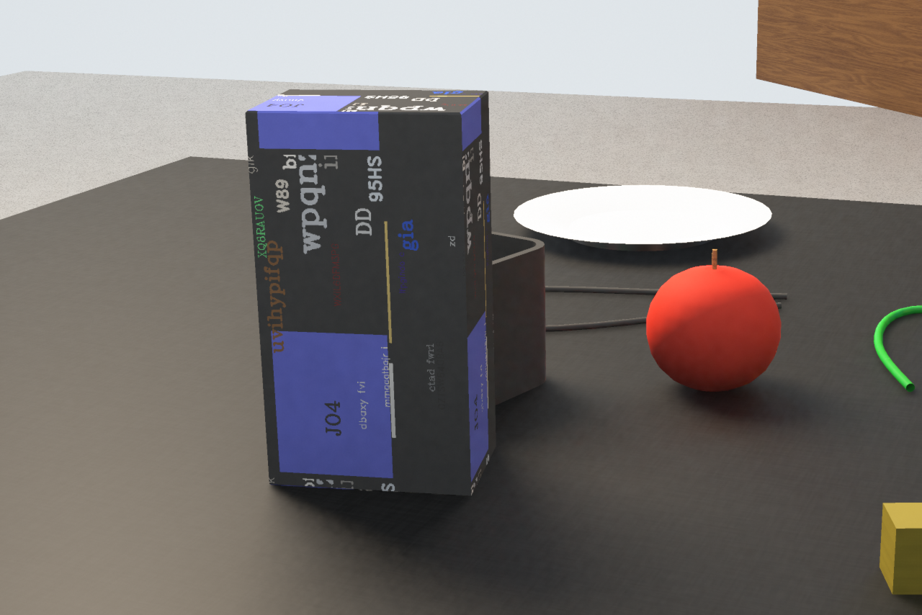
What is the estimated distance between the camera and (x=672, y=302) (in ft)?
2.604

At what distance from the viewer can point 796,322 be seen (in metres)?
0.925

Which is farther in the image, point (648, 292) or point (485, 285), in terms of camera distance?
point (648, 292)

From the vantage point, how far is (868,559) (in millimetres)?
624

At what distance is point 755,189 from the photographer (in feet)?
13.872

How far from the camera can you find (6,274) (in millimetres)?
1076

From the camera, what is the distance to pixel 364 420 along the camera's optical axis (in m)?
0.693

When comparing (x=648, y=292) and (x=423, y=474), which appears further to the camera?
(x=648, y=292)

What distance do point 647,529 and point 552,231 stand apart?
46.8 cm

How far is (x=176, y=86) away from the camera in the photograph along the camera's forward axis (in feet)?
20.752

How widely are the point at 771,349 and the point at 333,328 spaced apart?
23.9 centimetres

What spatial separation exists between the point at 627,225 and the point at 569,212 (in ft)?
0.165

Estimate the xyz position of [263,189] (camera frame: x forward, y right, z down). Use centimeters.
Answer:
(67.1, -8.4, -5.0)

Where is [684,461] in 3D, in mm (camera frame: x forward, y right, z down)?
(725, 103, 71)

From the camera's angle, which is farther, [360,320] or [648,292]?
[648,292]

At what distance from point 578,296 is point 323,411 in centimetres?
32.8

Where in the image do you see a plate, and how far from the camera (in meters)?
(642, 216), 1.174 meters

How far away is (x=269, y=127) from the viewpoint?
66.3 centimetres
